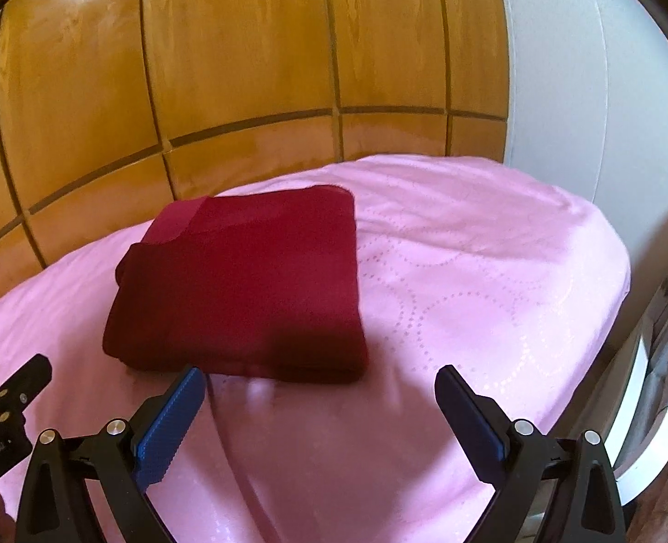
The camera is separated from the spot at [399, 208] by 41.7 centimeters.
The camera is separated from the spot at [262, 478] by 12.4 centimeters.
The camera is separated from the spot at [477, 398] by 8.1 centimeters.
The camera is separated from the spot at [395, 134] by 68.1 centimeters.
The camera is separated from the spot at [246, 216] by 29.4 centimeters.
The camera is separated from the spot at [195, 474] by 11.9 centimeters.
